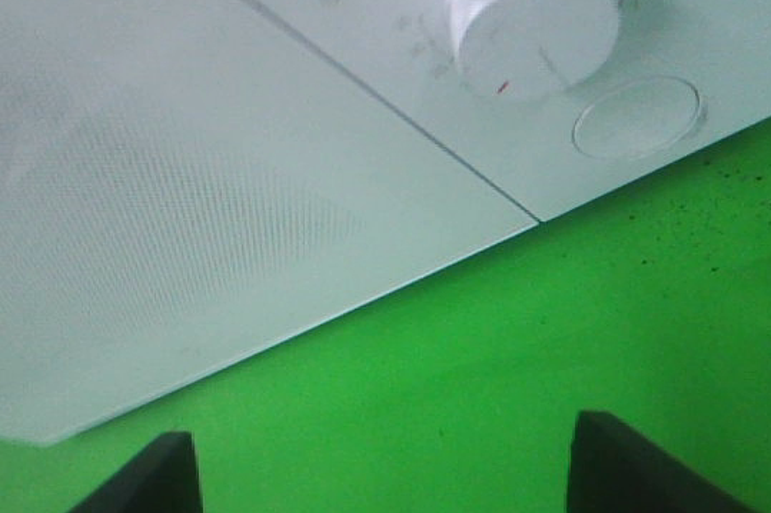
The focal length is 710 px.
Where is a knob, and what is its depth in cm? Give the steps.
Pixel: (534, 19)
Endpoints: (451, 35), (617, 35)
Apparent size = 617 - 451 = 166 px
True size ≈ 3.5 cm
Distance from the camera = focal length * true size / apparent size = 710 * 3.5 / 166 = 15.0 cm
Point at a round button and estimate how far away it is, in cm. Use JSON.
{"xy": [638, 117], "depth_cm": 19.9}
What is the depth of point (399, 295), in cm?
30.2
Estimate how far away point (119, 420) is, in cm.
41.1
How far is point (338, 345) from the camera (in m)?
0.31
